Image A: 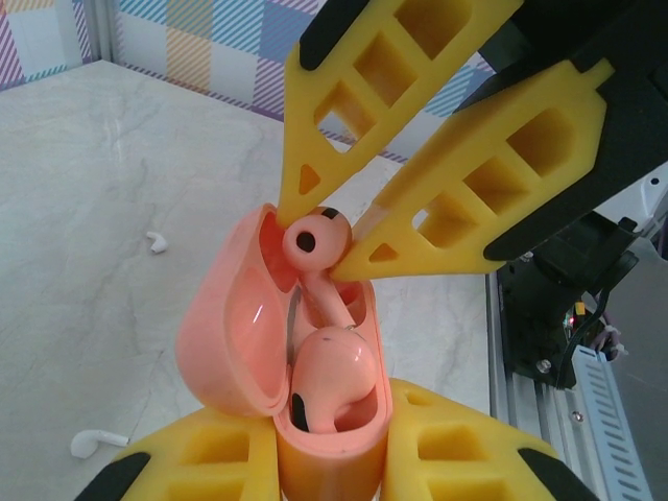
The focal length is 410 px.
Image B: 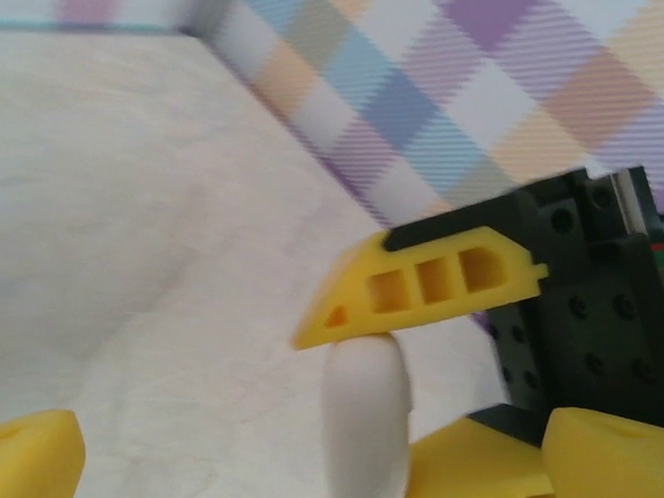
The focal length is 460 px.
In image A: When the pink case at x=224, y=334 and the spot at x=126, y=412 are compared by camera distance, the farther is the spot at x=126, y=412.
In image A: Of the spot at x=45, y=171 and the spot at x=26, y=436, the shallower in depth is the spot at x=26, y=436.
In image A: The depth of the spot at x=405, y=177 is 3.6 in.
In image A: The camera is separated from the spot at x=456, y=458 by 2.6 in.
